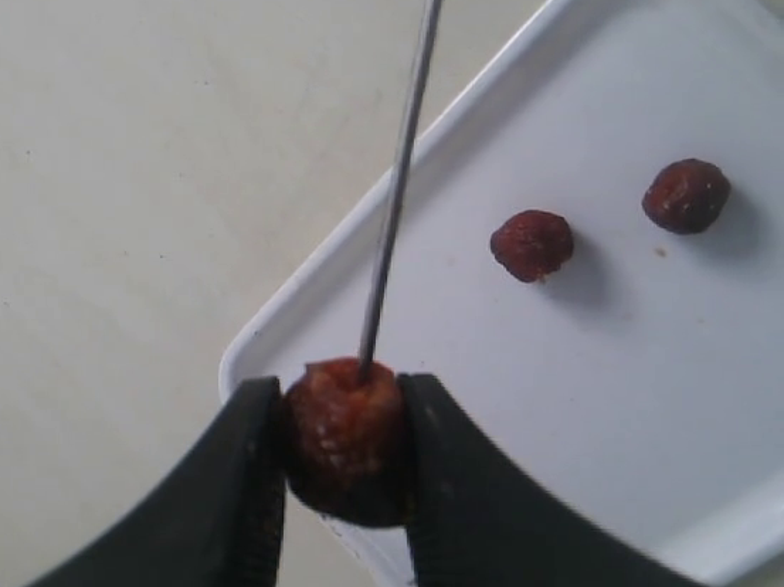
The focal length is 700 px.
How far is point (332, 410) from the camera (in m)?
0.103
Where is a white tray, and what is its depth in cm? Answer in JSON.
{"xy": [624, 376], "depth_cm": 26.4}
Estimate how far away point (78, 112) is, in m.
0.338
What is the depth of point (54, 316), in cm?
37.0
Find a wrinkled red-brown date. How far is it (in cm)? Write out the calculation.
Position in the image: (345, 451)
Endpoints: (338, 359), (348, 521)
Apparent span = sqrt((348 - 338)**2 + (521 - 359)**2) = 162 px
Actual span ~ 2.4 cm
Depth = focal length * actual span / apparent span = 700 * 2.4 / 162 = 10.4 cm
